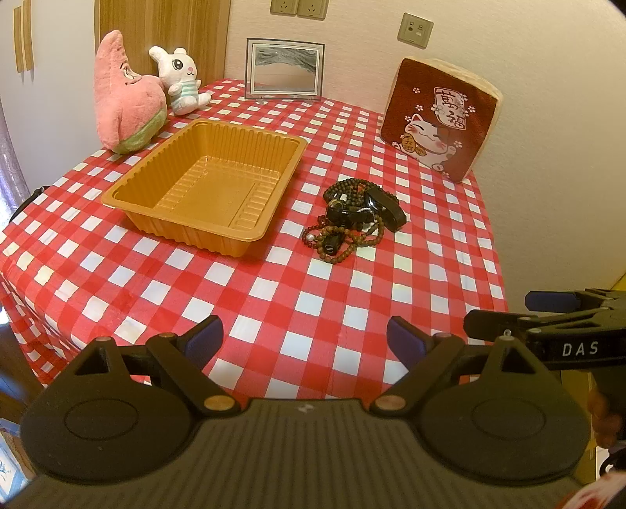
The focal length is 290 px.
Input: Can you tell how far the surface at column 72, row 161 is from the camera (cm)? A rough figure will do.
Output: 59
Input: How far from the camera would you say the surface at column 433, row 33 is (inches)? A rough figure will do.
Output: 23
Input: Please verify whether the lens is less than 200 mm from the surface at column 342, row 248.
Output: No.
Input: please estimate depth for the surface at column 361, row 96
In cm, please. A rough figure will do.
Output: 78
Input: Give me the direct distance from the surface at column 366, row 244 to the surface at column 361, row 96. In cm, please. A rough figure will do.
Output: 60
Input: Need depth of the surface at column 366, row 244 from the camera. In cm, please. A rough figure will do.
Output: 40
